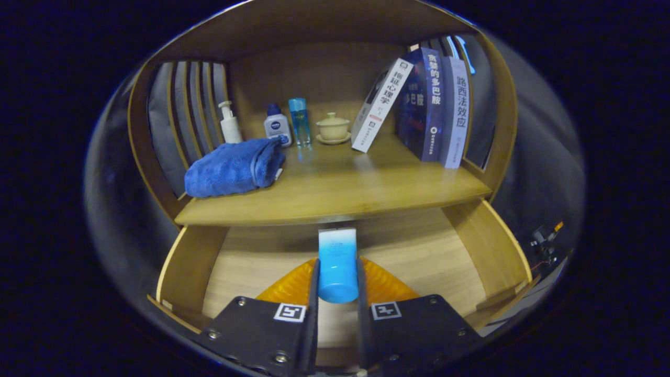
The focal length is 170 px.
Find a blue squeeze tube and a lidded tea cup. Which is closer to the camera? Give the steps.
Blue squeeze tube: at (337, 264), depth: about 12.9 cm
Lidded tea cup: at (333, 127), depth: about 36.7 cm
Comparison: 12.9 < 36.7
Answer: blue squeeze tube
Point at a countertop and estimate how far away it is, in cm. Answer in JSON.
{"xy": [335, 193], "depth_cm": 22.9}
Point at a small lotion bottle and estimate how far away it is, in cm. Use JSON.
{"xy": [276, 125], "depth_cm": 38.0}
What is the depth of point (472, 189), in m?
0.21
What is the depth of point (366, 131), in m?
0.32
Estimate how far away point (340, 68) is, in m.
0.34
